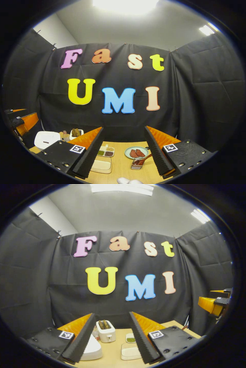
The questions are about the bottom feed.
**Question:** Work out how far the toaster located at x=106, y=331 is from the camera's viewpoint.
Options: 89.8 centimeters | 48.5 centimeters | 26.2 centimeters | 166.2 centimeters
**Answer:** 48.5 centimeters

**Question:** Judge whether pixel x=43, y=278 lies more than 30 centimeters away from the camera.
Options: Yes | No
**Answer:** Yes

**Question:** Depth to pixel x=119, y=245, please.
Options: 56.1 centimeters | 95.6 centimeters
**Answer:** 95.6 centimeters

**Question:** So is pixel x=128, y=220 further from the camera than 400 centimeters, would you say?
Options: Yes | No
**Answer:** No

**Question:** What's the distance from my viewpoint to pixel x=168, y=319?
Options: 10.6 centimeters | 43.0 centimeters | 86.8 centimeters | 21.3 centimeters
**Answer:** 86.8 centimeters

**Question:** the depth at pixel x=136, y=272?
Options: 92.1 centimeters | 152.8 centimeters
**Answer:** 92.1 centimeters

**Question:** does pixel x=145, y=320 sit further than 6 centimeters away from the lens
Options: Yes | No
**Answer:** Yes

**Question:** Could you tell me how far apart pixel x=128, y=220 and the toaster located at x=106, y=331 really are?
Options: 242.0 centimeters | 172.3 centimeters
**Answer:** 242.0 centimeters

